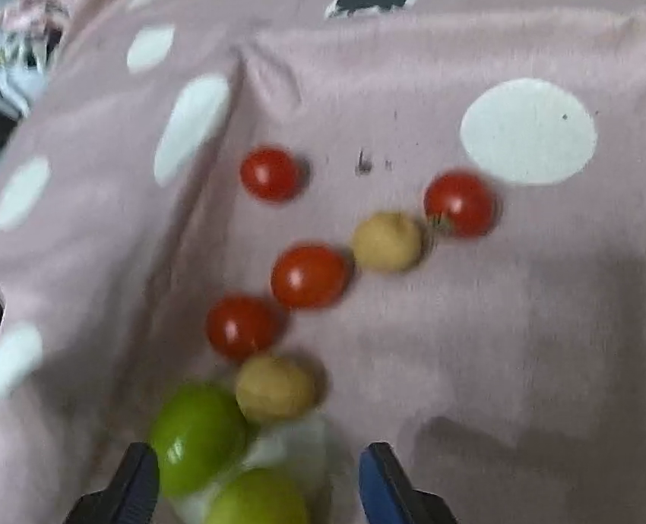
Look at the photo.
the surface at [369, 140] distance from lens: 23.1 centimetres
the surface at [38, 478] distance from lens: 18.2 centimetres
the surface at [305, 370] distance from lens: 16.2 centimetres
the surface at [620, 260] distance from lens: 15.4 centimetres
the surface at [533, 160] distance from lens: 19.4 centimetres
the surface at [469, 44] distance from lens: 22.2 centimetres
